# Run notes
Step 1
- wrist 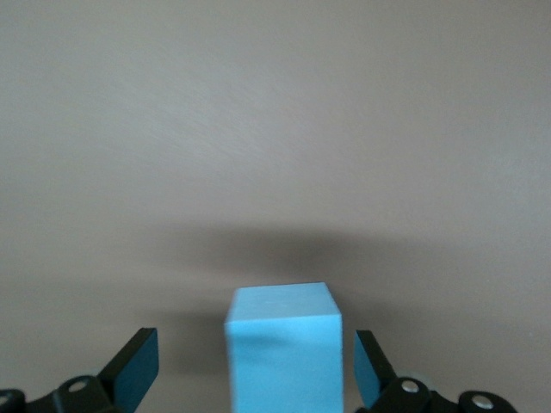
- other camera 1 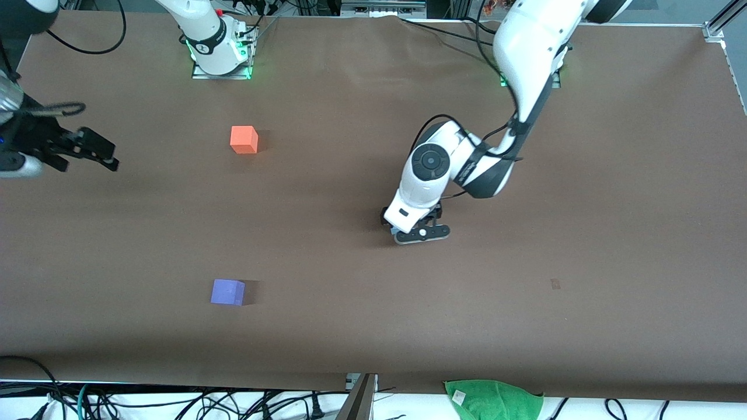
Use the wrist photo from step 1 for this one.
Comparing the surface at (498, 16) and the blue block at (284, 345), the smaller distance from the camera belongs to the blue block at (284, 345).
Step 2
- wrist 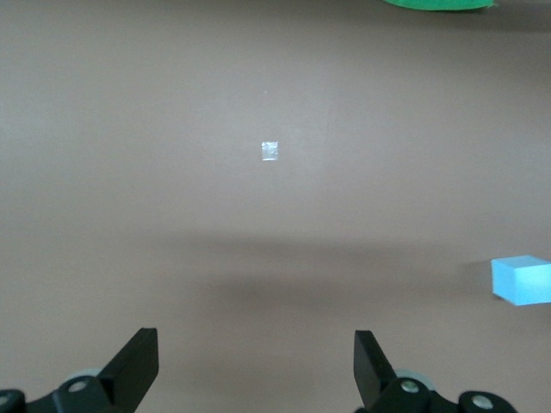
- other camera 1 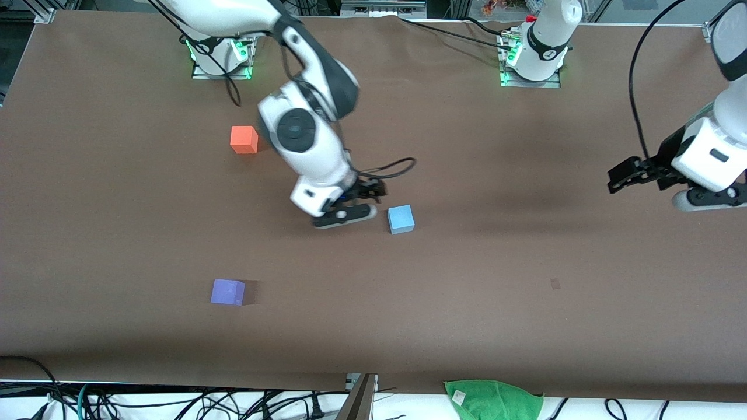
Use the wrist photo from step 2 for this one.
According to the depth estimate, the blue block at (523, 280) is 517 mm from the camera.
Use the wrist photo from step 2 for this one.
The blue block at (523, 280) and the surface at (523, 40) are 379 mm apart.
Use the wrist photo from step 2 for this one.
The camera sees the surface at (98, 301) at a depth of 570 mm.
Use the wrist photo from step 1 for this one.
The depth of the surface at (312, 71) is 230 mm.
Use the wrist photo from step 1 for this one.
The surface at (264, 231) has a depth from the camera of 240 mm.
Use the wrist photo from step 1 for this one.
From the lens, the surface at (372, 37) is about 229 mm away.
